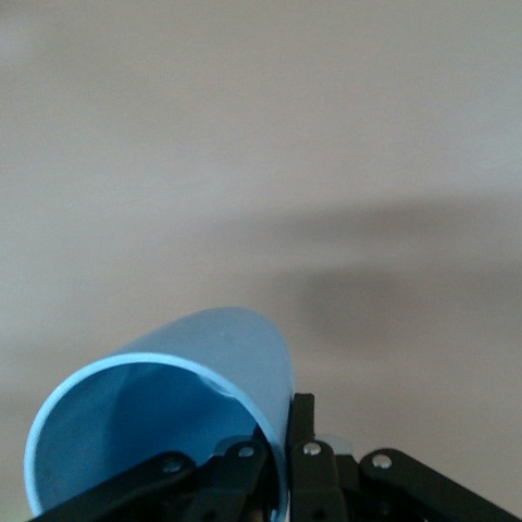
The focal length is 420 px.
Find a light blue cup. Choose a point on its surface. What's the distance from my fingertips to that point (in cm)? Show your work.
Where the fingertips would meet: pixel (289, 415), depth ≈ 16.4 cm
Light blue cup: pixel (160, 412), depth ≈ 18.5 cm
Ahead = object depth - fingertip depth = 18.5 - 16.4 = 2.1 cm
Right of the fingertips ≈ -5.8 cm
Down from the fingertips ≈ 0.6 cm
Total distance = sqrt(ahead^2 + right^2 + down^2) = sqrt(2.1^2 + (-5.8)^2 + 0.6^2) = 6.2 cm
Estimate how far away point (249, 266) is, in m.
0.414
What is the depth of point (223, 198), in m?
0.411
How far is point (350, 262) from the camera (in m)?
0.371
